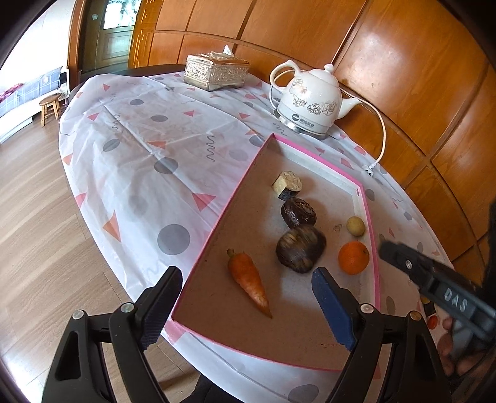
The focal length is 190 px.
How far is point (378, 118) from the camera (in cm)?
38.5
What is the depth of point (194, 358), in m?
0.127
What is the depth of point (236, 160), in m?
0.263
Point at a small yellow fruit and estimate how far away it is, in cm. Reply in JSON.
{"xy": [355, 225], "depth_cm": 23.3}
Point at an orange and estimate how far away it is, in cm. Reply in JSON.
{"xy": [353, 256], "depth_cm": 17.8}
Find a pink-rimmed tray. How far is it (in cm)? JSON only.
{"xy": [212, 308], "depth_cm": 13.4}
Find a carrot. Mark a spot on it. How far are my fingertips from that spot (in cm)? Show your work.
Where the fingertips would meet: at (246, 265), depth ≈ 13.1 cm
Carrot: at (241, 267), depth ≈ 14.5 cm
Ahead = object depth − fingertip depth = 14.5 − 13.1 = 1.4 cm
Right of the fingertips ≈ -0.3 cm
Down from the fingertips ≈ 0.6 cm
Total distance = √(ahead² + right² + down²) = √(1.4² + (-0.3)² + 0.6²) = 1.6 cm
